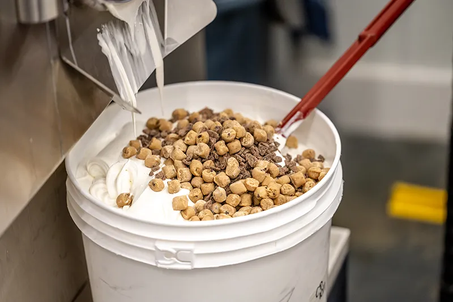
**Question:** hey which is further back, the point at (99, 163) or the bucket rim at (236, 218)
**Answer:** the point at (99, 163)

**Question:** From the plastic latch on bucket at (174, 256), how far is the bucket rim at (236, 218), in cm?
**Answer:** approx. 7.6 cm

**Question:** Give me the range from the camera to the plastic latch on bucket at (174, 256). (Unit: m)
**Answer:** approx. 0.909 m

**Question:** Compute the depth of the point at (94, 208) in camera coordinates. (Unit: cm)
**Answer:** approx. 94.7 cm

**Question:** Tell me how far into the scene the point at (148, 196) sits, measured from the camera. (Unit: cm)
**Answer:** approx. 98.4 cm

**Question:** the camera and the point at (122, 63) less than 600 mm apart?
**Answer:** no

